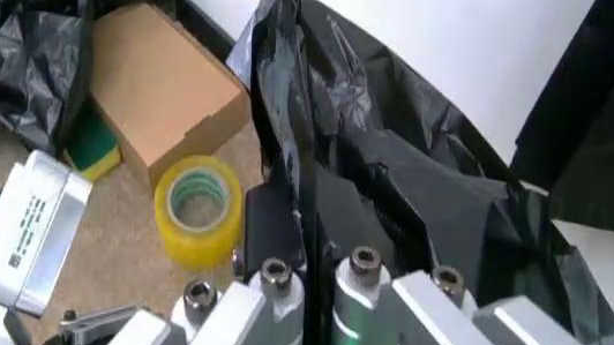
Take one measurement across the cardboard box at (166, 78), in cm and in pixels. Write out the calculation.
Real size ≈ 19.2 cm
Edges: (105, 118), (207, 52)
Size in the image = √((207 − 105)² + (118 − 52)²) = 121 px
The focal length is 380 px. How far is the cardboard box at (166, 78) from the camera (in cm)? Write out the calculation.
Distance = focal length × real size / size in the image = 380 × 19.2 / 121 = 60.3 cm
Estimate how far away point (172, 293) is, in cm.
48.7
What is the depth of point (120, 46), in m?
0.636
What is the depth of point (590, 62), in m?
0.282
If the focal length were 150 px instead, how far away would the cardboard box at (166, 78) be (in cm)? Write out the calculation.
Distance = focal length × real size / size in the image = 150 × 19.2 / 121 = 23.8 cm
